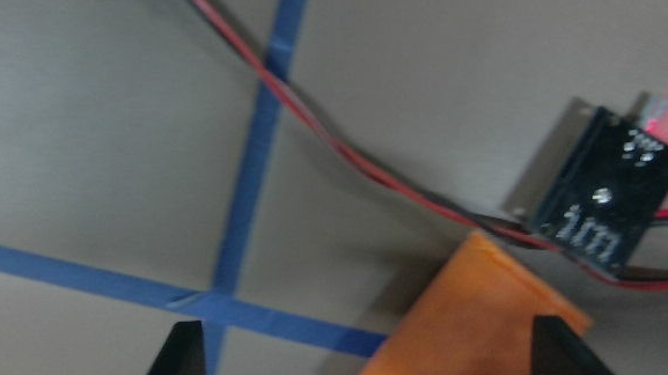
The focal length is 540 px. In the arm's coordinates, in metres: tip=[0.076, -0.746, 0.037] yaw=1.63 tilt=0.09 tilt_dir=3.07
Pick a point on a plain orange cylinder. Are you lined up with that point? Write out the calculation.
Plain orange cylinder: at (455, 357)
Spot straight below the gripper: (354, 285)
Gap right in the image: about 0.028 m
Gap up in the image: about -0.009 m
Image right, in the arm's axes = (cos(yaw), sin(yaw)) = (cos(1.63), sin(1.63)) = (-0.059, 0.998)
Image up, in the arm's axes = (-sin(yaw), cos(yaw)) = (-0.998, -0.059)
Move = gap right * image right + gap up * image up = 0.028 * (-0.059, 0.998) + (-0.009) * (-0.998, -0.059) = (0.007, 0.028) m
Target = tip + move = (0.076, -0.746) + (0.007, 0.028) = (0.083, -0.718) m
Length of the move = sqrt(0.007^2 + 0.028^2) = 0.029 m
Lined up (within 0.02 m)? 0.029 >= 0.02, so no
